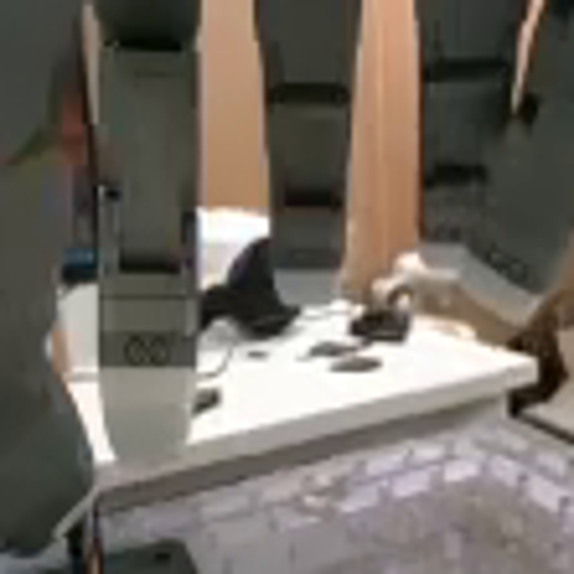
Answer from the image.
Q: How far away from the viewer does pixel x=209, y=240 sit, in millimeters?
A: The camera is 1021 millimeters from pixel x=209, y=240.
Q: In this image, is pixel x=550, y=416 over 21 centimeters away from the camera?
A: Yes
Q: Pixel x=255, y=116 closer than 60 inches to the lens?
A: No
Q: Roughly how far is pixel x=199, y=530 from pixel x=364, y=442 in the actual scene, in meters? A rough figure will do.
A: I'd say 0.41 meters.
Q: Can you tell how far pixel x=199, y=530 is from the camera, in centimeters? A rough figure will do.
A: I'd say 28 centimeters.
